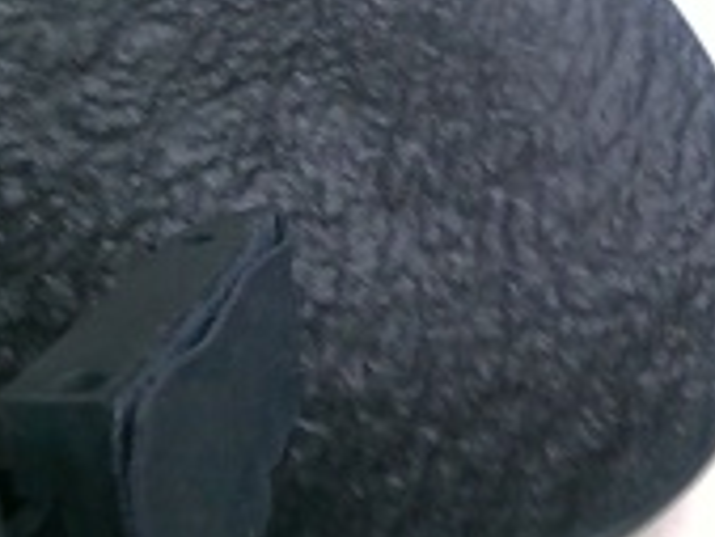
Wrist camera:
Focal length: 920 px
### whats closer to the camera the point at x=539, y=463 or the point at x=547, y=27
the point at x=539, y=463

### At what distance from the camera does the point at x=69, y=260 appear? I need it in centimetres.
about 15.6 cm

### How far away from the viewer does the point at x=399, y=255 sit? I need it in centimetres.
about 18.3 cm

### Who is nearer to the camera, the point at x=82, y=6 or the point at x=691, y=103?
the point at x=82, y=6

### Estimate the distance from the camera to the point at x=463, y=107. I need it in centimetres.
about 20.8 cm

